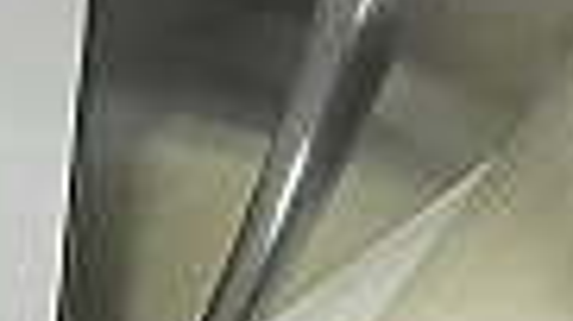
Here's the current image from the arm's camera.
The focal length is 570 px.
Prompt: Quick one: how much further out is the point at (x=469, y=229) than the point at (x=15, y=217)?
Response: Around 33.8 inches deeper.

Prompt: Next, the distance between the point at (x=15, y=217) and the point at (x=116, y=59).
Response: About 2.6 inches.

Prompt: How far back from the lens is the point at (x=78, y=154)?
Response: 7.8 inches or so.

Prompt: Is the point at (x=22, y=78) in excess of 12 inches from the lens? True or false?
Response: false

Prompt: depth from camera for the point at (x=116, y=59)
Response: 7.1 inches, roughly.

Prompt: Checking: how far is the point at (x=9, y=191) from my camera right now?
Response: 7.5 inches.

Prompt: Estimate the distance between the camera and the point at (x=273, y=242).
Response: The camera is 8.1 inches from the point at (x=273, y=242).

